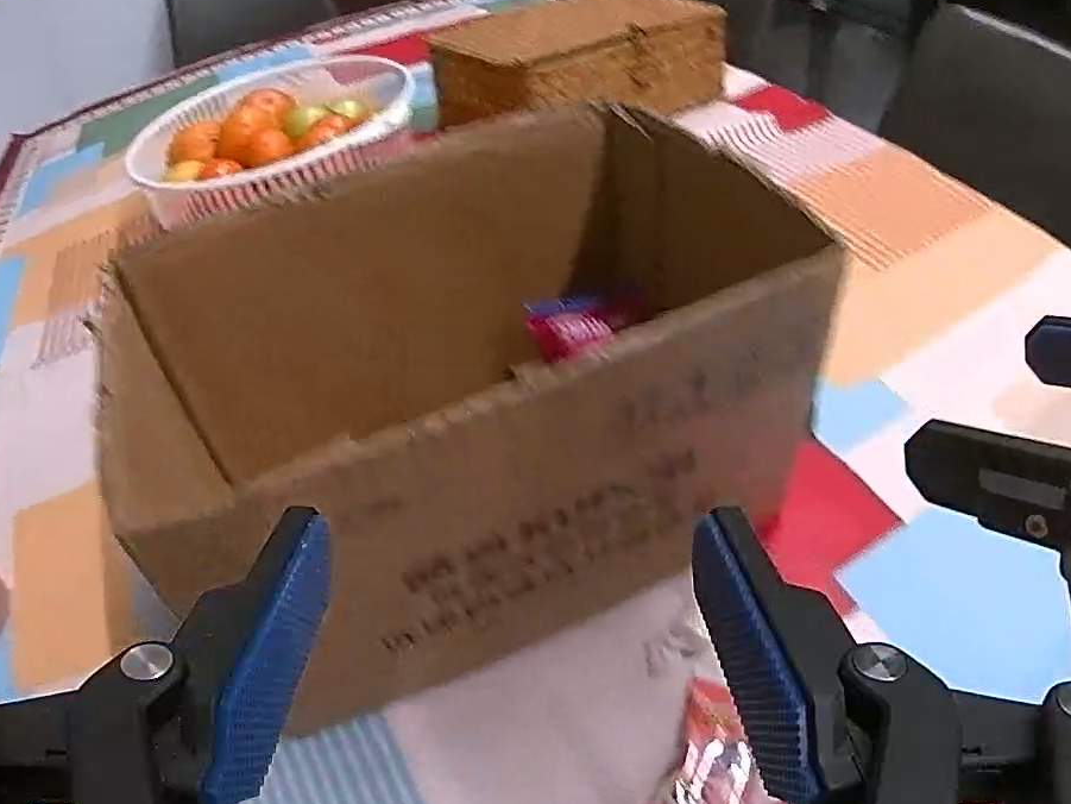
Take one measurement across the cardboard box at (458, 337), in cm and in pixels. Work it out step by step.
Physical size ≈ 19.8 cm
Opposite edges: (397, 162), (561, 627)
Size in pixels = √((561 − 397)² + (627 − 162)²) = 493 px
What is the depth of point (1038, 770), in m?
0.054
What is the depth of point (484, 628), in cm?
24.9
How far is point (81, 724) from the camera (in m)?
0.061
